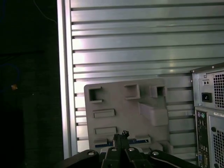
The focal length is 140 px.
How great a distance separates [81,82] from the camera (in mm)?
379

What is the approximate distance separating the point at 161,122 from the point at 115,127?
6.33 inches

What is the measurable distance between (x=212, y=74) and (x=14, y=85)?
4.580 ft

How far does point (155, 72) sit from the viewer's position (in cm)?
38.4

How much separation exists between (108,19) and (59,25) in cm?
13.6

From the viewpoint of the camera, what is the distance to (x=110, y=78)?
1.251 feet

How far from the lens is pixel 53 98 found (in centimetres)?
119.4

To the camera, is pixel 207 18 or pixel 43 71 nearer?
pixel 207 18

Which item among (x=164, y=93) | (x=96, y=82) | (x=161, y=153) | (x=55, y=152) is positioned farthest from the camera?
(x=55, y=152)

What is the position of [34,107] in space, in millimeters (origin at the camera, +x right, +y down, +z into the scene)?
(-671, 189, 1194)

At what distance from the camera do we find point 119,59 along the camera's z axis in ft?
1.256

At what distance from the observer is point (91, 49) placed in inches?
15.09

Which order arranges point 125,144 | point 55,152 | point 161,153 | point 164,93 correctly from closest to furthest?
point 161,153
point 125,144
point 164,93
point 55,152

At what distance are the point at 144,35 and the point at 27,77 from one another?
1.161 meters

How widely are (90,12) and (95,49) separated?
0.343 feet

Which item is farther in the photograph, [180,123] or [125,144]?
[180,123]

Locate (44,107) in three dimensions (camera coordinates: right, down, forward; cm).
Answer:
(-57.5, 18.2, 119.3)

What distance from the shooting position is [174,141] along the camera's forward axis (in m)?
0.378

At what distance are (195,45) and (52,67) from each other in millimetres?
1114

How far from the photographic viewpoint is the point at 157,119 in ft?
0.768

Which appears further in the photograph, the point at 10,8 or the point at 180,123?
the point at 10,8

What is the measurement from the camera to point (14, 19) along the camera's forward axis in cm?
123.5

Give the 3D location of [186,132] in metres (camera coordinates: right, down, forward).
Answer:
(0.207, 0.130, 0.381)
